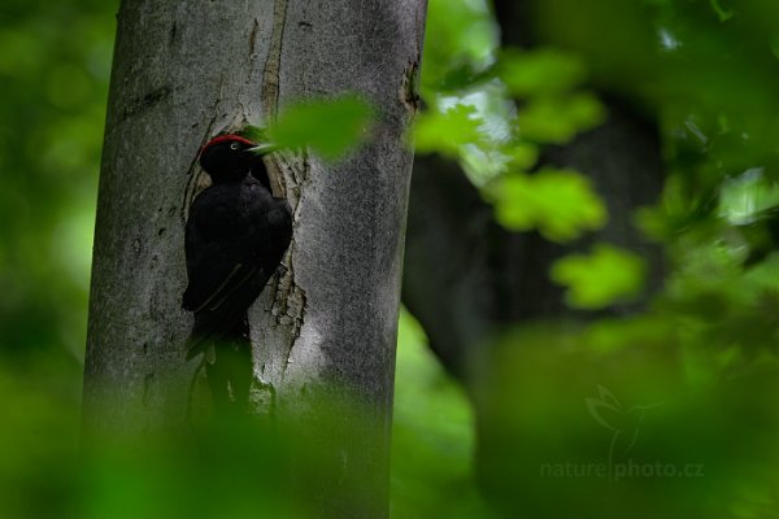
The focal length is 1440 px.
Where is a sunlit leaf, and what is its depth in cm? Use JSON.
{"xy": [320, 126], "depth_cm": 134.3}
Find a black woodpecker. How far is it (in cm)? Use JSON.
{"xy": [231, 260], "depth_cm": 200.9}
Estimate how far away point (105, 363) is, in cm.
197.5
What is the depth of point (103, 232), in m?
2.06
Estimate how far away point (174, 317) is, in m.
1.97
